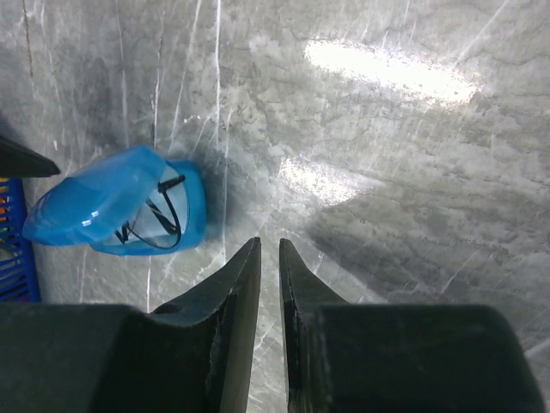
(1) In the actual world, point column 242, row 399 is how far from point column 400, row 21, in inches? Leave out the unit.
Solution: 5.1
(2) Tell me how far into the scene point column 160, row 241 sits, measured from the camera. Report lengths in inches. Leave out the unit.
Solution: 7.0
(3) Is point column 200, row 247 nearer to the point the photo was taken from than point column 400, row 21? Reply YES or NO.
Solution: NO.
